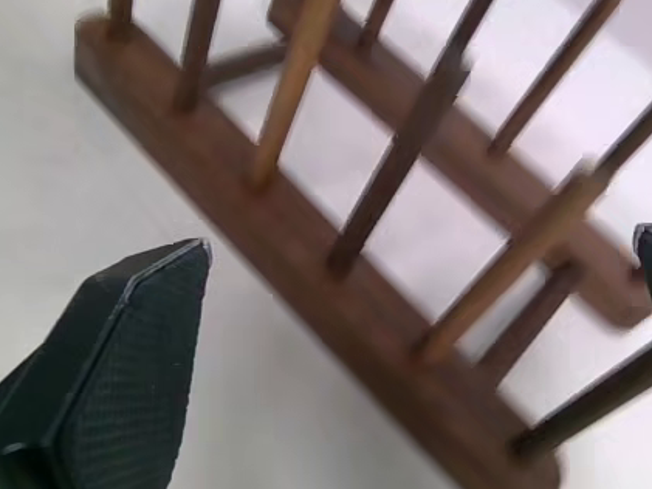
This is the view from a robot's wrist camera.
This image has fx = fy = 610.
**Question:** Which sits in front relative to the camera, the spot at 276,239 or the pegs at pixel 387,181?
**Answer:** The pegs at pixel 387,181

**Question:** In terms of depth, which comes first from the camera: the spot at 480,435 or the spot at 58,341?
**Answer:** The spot at 58,341

**Question:** Estimate depth: the spot at 147,95.
**Answer:** 0.213 m

**Question:** If you measured from the camera, would the spot at 437,395 or the spot at 137,401 be closer?
**Answer:** The spot at 137,401

